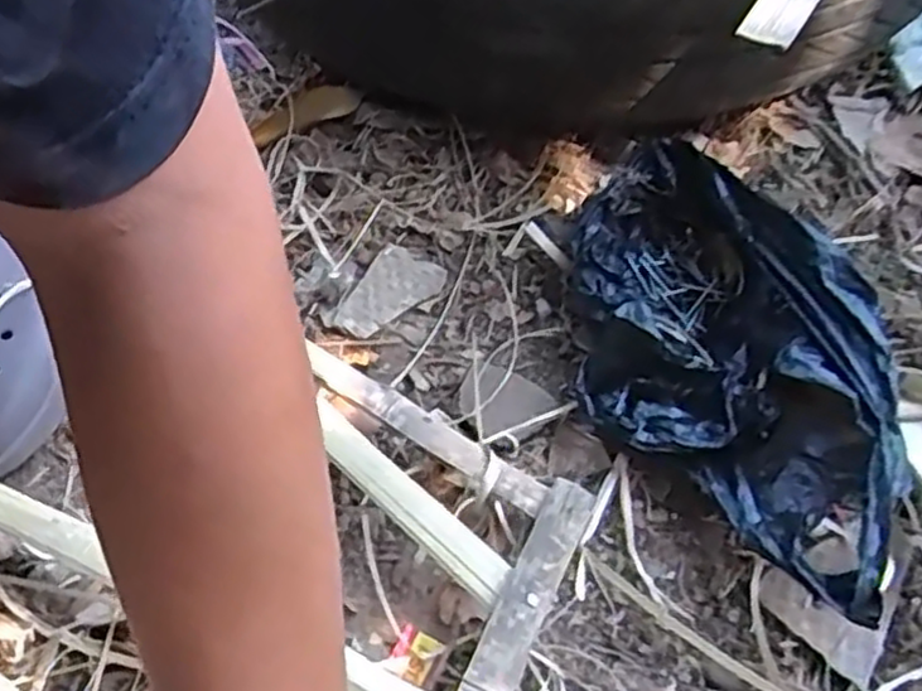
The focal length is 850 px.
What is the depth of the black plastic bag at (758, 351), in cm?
45.5
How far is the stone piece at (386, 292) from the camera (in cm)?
51.5
